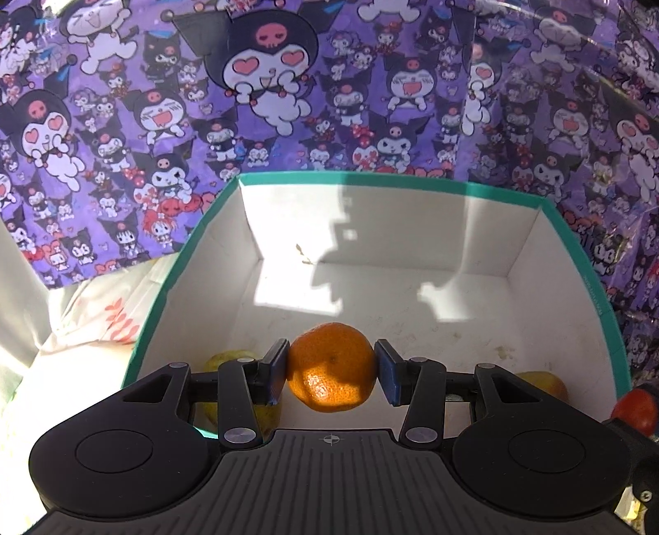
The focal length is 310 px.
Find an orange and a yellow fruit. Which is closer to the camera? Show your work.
Orange: pixel (330, 364), depth ≈ 12.3 cm
Yellow fruit: pixel (268, 415), depth ≈ 19.5 cm
Comparison: 12.3 < 19.5
Answer: orange
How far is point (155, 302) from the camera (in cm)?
16.6
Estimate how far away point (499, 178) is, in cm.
27.5
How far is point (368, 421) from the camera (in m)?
0.21
